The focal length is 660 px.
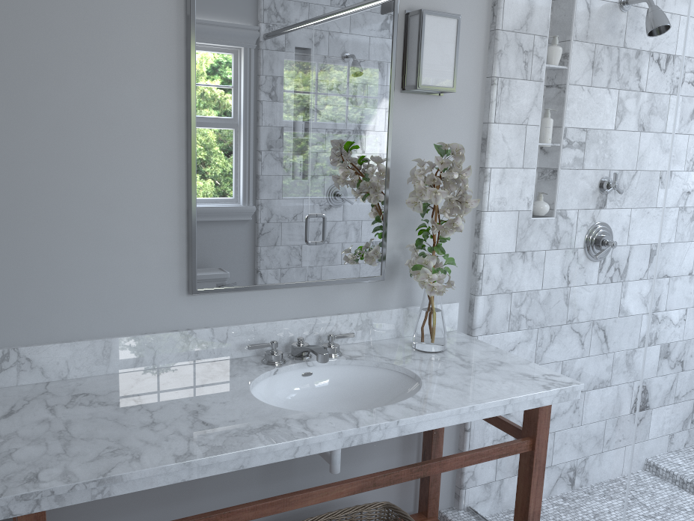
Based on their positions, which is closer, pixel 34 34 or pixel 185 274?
pixel 34 34

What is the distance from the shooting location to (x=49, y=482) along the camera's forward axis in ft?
4.34

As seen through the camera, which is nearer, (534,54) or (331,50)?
(331,50)

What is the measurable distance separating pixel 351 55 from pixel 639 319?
3369 millimetres

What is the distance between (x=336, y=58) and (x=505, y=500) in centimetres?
370

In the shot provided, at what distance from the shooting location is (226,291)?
2062 millimetres

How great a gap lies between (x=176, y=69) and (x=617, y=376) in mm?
3756

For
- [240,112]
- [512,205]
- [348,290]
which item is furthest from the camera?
[512,205]

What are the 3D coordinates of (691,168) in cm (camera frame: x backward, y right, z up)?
(-498, 256, 68)

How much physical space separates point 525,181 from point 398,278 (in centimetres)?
322

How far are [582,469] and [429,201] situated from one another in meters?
3.14

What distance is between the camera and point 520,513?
2.09m

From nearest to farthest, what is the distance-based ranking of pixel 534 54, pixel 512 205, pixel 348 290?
1. pixel 348 290
2. pixel 512 205
3. pixel 534 54

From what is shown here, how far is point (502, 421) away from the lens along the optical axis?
2164mm

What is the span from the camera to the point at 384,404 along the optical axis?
2069 mm

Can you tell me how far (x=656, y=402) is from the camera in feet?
14.7

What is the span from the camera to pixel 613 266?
15.7 feet

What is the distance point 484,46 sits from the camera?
242 cm

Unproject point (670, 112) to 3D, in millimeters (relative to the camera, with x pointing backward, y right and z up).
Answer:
(-5134, 2473, 1129)

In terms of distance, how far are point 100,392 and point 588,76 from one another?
15.8 feet

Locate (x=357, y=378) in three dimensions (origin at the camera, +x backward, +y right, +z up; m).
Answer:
(-2.16, 0.03, -0.39)

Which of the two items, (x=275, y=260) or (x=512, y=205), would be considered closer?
(x=275, y=260)

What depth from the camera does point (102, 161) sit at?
72.8 inches
